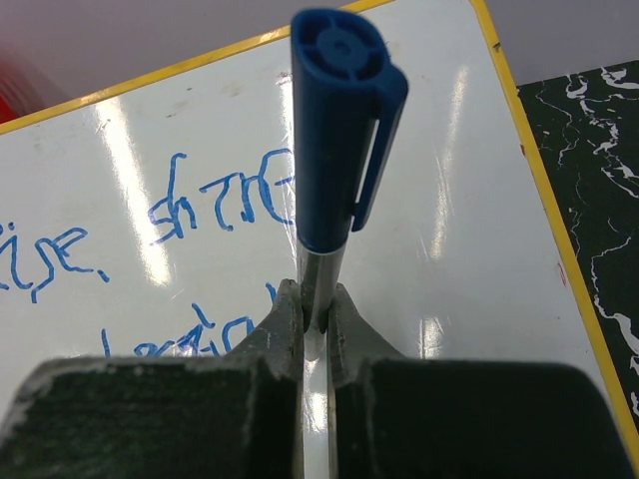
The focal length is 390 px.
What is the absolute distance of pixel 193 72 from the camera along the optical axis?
20.7cm

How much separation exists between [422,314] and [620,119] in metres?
0.34

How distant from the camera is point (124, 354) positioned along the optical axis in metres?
0.20

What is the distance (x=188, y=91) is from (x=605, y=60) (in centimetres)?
45.7

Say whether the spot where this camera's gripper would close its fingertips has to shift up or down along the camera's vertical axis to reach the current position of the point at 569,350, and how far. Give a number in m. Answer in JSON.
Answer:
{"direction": "down", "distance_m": 0.026}

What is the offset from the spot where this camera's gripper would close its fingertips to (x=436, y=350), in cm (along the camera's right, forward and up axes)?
(5.2, 2.4, -2.8)

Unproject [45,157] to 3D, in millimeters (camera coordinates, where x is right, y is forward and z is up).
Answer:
(-158, 219, 49)

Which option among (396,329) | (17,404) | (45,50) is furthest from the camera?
(45,50)

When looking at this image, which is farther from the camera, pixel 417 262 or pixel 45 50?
pixel 45 50

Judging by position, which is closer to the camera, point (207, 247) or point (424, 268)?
point (424, 268)

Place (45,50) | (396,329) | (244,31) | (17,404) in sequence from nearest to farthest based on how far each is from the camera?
(17,404)
(396,329)
(244,31)
(45,50)

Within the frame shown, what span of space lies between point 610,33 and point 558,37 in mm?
49

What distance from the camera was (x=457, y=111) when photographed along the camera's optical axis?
7.21 inches

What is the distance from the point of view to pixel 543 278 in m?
0.17

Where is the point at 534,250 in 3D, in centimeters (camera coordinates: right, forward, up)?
(9.3, 17.0, -0.3)

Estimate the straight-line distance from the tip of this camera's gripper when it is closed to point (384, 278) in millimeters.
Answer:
43

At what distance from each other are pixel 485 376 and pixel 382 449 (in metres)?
0.01

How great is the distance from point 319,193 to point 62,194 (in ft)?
0.70

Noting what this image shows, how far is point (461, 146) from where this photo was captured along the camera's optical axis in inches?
7.12

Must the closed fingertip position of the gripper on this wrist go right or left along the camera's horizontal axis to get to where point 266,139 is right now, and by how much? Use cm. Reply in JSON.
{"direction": "left", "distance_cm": 2.7}

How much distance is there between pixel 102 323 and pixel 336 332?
163 millimetres

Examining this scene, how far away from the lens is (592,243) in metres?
0.29

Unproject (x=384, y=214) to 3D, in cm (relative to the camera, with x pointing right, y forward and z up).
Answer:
(2.9, 18.4, 1.4)

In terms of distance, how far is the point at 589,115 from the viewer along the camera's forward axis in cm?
38.3

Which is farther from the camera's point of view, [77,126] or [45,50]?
[45,50]

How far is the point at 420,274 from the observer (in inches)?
7.00

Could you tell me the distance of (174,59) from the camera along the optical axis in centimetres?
49.1
